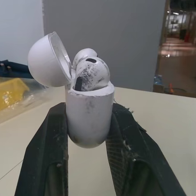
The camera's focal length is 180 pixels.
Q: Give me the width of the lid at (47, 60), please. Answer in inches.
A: 0.7 in
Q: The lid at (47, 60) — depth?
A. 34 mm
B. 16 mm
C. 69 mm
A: C
